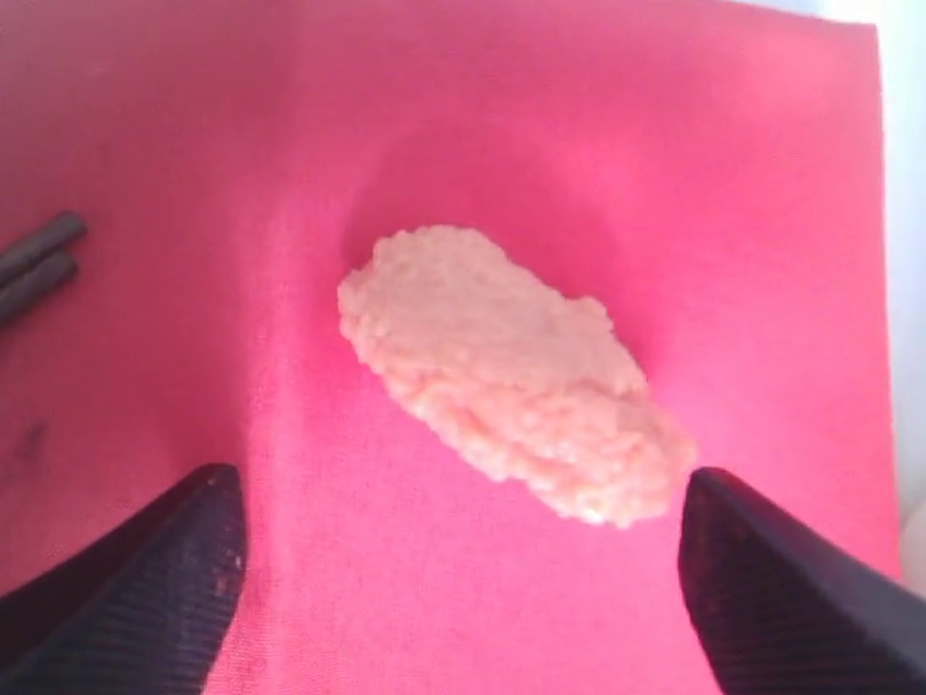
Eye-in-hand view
The red cloth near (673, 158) — how far ahead of the fingertips along the approach axis? [mm] No need to be exact. Say it as you would aloud.
fifty-three millimetres

what sideways move puts the gripper in line with the red cloth? [mm] No need to be exact. Say it as you would aloud.
right by forty-seven millimetres

I want to point straight at the red cloth. In my camera view, up or down?
up

